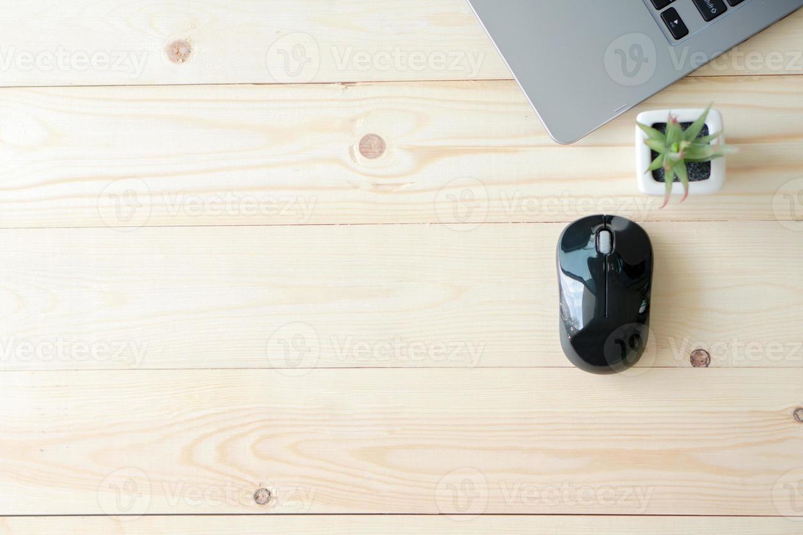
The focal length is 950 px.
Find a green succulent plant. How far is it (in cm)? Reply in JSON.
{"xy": [682, 149], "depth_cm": 57.1}
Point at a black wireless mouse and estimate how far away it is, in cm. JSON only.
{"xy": [604, 292], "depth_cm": 59.3}
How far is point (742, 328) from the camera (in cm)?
62.5
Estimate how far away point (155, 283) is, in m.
0.645
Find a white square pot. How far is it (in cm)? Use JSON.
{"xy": [646, 153], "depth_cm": 60.3}
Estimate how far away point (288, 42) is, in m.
0.649
